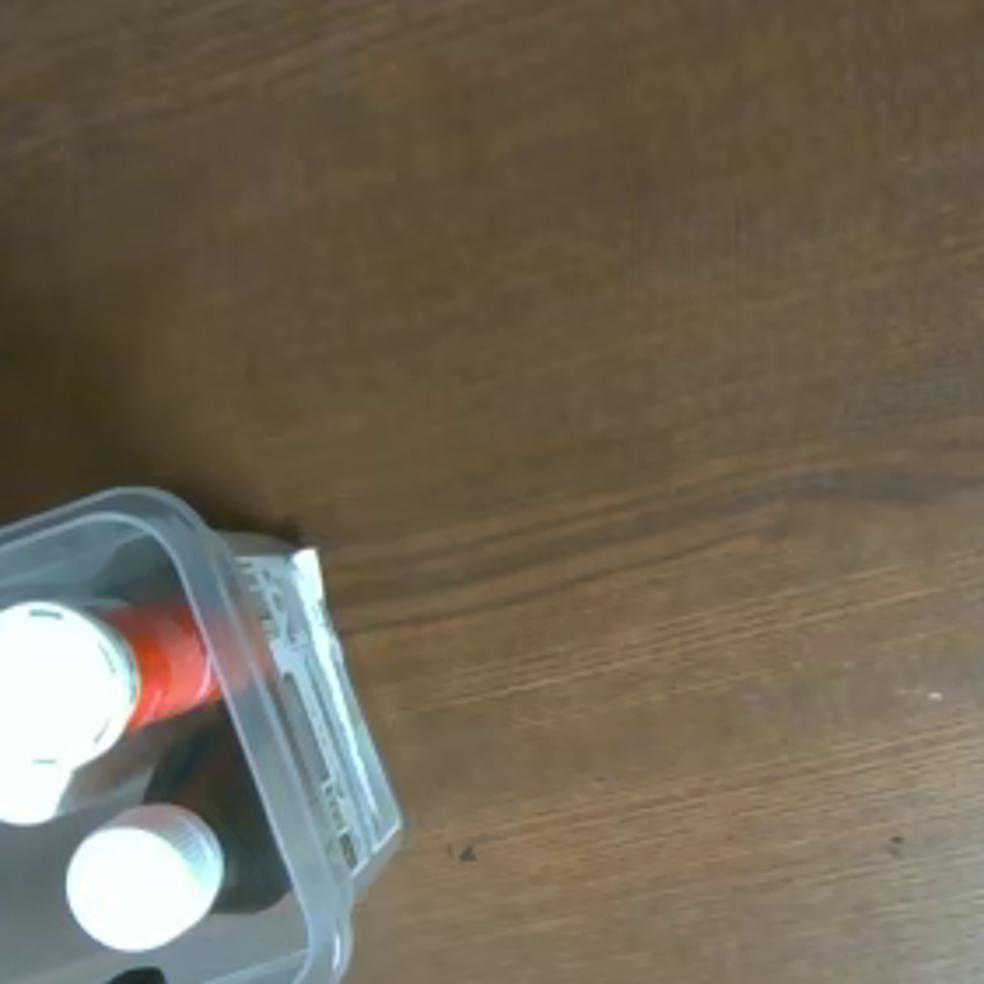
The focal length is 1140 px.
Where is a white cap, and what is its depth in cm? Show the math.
Pixel: (148, 859)
Endpoints: (79, 923), (213, 833)
Span in the image = √((213 − 79)² + (923 − 833)²) = 161 px
Physical span ≈ 3.5 cm
Depth = focal length × physical span / span in the image = 1140 × 3.5 / 161 = 24.8 cm
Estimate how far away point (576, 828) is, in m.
0.362
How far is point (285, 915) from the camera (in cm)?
30.0
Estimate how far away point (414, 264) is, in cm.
35.3
